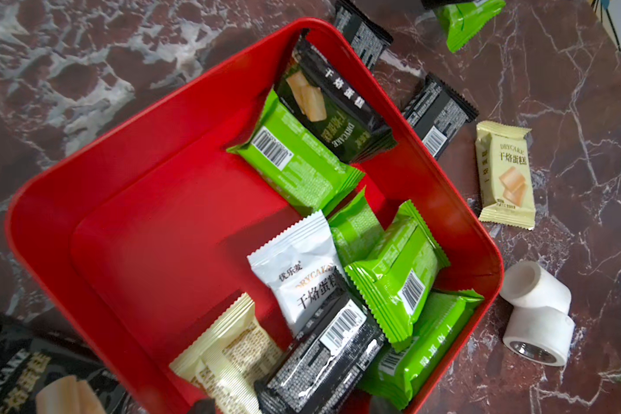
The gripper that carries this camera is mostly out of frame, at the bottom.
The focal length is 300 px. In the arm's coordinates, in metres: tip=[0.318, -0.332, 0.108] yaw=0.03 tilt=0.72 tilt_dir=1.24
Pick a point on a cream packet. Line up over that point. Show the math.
Cream packet: at (501, 141)
Going straight down, the gripper lands at: (252, 366)
Offset right in the picture ~ 0.211 m
Offset up in the picture ~ 0.159 m
Picture right, in the arm's axes = (cos(yaw), sin(yaw)) = (cos(0.03), sin(0.03)) = (1.000, 0.030)
Picture up, in the arm's axes = (-sin(yaw), cos(yaw)) = (-0.030, 1.000)
Move = offset right * picture right + offset up * picture up = 0.211 * (1.000, 0.030) + 0.159 * (-0.030, 1.000) = (0.206, 0.165) m
Target = tip + move = (0.318, -0.332) + (0.206, 0.165) = (0.524, -0.167) m
Distance to move = sqrt(0.206**2 + 0.165**2) = 0.264 m
Lined up before moving (within 0.02 m)? 0.264 >= 0.02, so no
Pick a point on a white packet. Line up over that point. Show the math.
White packet: at (293, 263)
Going straight down, the gripper lands at: (252, 366)
Offset right in the picture ~ 0.022 m
Offset up in the picture ~ 0.053 m
Picture right, in the arm's axes = (cos(yaw), sin(yaw)) = (cos(0.03), sin(0.03)) = (1.000, 0.030)
Picture up, in the arm's axes = (-sin(yaw), cos(yaw)) = (-0.030, 1.000)
Move = offset right * picture right + offset up * picture up = 0.022 * (1.000, 0.030) + 0.053 * (-0.030, 1.000) = (0.020, 0.054) m
Target = tip + move = (0.318, -0.332) + (0.020, 0.054) = (0.338, -0.278) m
Distance to move = sqrt(0.020**2 + 0.054**2) = 0.058 m
Lined up before moving (within 0.02 m)? 0.058 >= 0.02, so no
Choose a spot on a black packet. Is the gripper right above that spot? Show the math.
Black packet: at (19, 362)
Going straight down, the gripper lands at: (252, 366)
Offset right in the picture ~ -0.110 m
Offset up in the picture ~ 0.007 m
Picture right, in the arm's axes = (cos(yaw), sin(yaw)) = (cos(0.03), sin(0.03)) = (1.000, 0.030)
Picture up, in the arm's axes = (-sin(yaw), cos(yaw)) = (-0.030, 1.000)
Move = offset right * picture right + offset up * picture up = -0.110 * (1.000, 0.030) + 0.007 * (-0.030, 1.000) = (-0.110, 0.004) m
Target = tip + move = (0.318, -0.332) + (-0.110, 0.004) = (0.208, -0.328) m
Distance to move = sqrt((-0.110)**2 + 0.004**2) = 0.110 m
Lined up (within 0.02 m)? 0.110 >= 0.02, so no
